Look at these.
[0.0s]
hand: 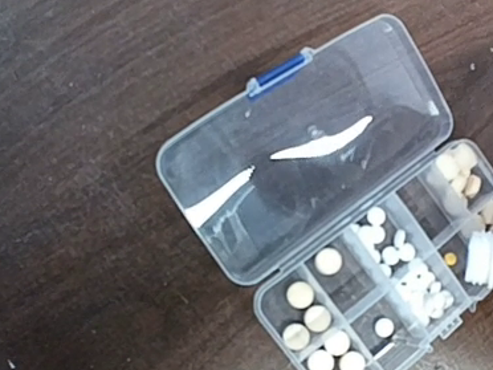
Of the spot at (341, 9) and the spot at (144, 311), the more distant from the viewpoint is the spot at (341, 9).
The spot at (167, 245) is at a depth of 19 centimeters.
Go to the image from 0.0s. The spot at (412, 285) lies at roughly 19 centimeters from the camera.
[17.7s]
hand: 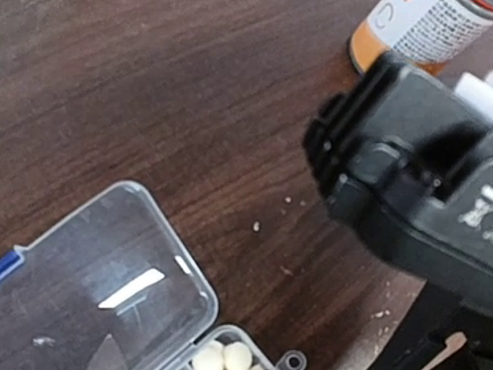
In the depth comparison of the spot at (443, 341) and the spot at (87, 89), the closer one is the spot at (443, 341).
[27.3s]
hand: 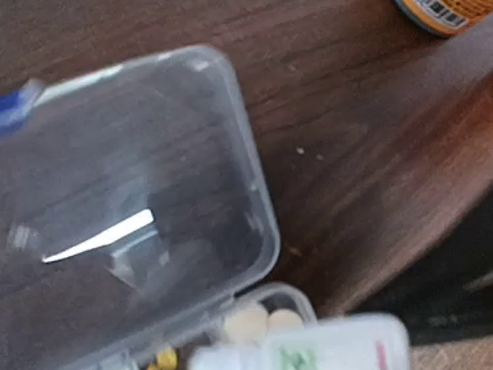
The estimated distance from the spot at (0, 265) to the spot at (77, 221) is 3 centimeters.
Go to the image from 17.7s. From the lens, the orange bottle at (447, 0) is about 19 centimeters away.
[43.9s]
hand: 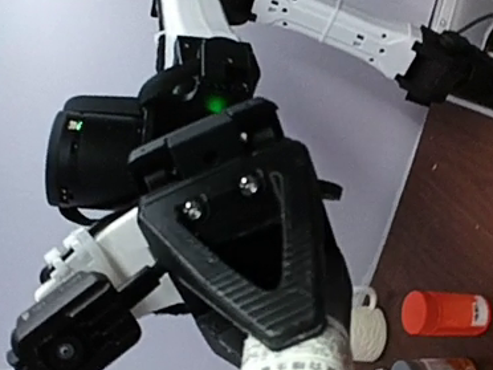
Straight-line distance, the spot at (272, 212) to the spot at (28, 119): 65 centimeters.
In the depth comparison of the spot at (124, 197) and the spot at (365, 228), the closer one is the spot at (124, 197).
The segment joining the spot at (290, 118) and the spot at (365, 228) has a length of 26 centimeters.
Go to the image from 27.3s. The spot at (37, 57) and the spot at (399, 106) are 14 centimeters apart.
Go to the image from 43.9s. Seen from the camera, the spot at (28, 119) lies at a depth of 67 centimeters.
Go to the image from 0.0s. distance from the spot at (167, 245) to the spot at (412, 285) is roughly 11 centimeters
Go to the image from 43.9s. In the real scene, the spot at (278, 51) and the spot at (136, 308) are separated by 58 centimeters, point to point.
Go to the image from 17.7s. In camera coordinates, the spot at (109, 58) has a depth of 21 centimeters.
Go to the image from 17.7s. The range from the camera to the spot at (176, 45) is 23 centimeters.
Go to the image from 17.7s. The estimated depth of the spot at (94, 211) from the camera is 18 centimeters.
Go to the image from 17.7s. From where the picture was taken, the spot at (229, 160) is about 21 centimeters away.
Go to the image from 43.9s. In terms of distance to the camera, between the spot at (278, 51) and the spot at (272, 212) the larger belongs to the spot at (278, 51).
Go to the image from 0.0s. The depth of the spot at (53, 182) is 20 centimeters.
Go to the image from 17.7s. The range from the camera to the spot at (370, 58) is 24 centimeters.
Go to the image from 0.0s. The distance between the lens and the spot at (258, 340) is 18 centimeters.
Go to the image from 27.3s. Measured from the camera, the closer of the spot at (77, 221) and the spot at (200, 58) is the spot at (77, 221).
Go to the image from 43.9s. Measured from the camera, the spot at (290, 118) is 73 centimeters away.
